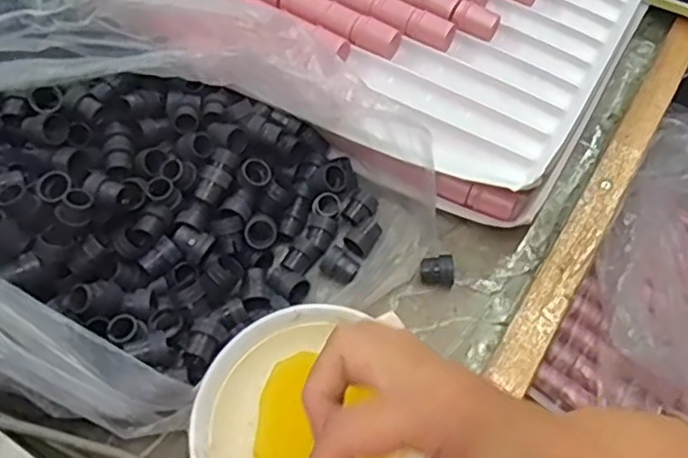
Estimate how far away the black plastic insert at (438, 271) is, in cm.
47.1
